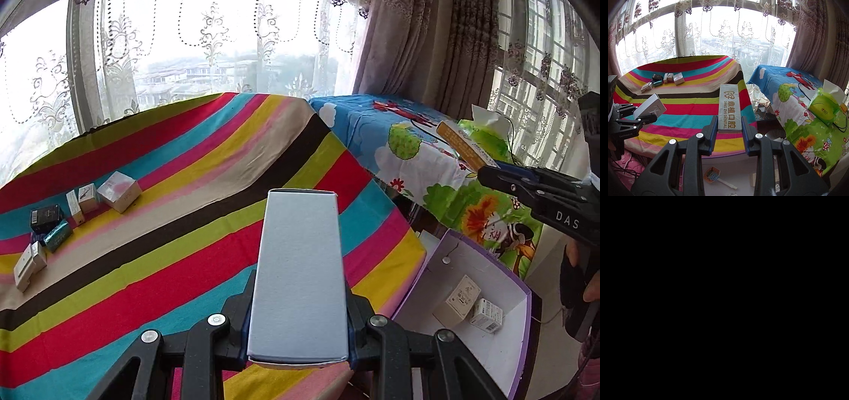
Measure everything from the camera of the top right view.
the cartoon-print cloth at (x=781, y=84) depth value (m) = 0.376
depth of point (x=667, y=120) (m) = 0.298
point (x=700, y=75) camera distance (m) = 0.568
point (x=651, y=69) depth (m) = 0.525
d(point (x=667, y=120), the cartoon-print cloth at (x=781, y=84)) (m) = 0.513
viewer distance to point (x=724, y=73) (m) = 0.480
